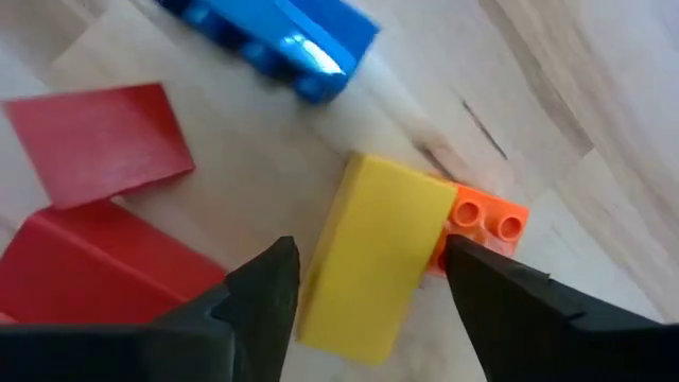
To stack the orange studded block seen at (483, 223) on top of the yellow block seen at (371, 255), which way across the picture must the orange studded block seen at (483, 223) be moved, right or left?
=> left
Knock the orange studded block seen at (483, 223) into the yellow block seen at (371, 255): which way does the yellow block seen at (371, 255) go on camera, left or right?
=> left
